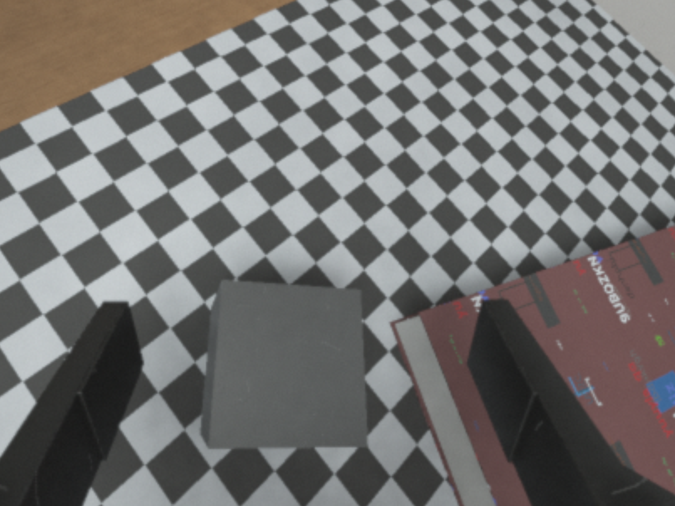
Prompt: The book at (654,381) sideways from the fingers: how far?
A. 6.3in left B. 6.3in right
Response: B

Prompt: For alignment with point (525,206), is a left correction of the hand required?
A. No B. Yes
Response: A

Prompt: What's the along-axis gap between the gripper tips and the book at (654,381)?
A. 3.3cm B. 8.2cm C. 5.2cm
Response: C

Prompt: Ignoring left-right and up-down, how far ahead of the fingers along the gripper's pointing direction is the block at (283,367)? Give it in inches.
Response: 0.5in

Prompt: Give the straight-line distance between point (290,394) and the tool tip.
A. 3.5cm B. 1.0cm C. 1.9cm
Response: A

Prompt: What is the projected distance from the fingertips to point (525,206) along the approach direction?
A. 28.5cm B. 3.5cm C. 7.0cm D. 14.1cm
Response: D

